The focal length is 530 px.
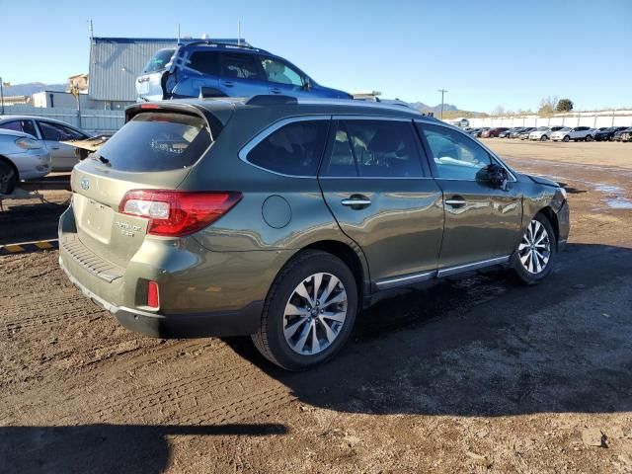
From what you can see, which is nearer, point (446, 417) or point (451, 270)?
point (446, 417)

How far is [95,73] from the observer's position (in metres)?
39.3

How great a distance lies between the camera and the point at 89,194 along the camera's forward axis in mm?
3689

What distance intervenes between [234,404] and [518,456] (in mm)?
1678

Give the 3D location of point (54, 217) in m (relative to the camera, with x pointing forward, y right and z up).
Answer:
(8.69, -4.28, 0.32)

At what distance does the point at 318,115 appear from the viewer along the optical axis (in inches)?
151

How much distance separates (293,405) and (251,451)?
52cm

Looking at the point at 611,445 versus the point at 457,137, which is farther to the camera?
the point at 457,137

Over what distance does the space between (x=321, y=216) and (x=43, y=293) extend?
3085 mm

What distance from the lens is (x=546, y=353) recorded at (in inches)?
162

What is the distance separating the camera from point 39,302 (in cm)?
481

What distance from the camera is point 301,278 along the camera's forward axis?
352cm

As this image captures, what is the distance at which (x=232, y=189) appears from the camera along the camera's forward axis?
3215 millimetres

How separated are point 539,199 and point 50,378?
4.83 metres

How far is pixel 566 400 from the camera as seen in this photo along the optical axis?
11.3ft

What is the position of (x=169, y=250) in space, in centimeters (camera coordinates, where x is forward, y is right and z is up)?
(306, -85, -8)

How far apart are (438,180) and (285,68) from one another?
7636 mm

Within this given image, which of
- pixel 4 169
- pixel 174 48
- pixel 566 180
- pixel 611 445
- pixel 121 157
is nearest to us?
pixel 611 445

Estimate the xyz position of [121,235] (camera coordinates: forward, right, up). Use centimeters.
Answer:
(330, -121, 1)

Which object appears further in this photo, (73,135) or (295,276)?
(73,135)

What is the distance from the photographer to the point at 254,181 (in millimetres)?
3314

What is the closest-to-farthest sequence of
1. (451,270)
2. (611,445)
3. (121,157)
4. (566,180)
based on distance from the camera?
1. (611,445)
2. (121,157)
3. (451,270)
4. (566,180)

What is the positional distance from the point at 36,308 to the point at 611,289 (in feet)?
18.7
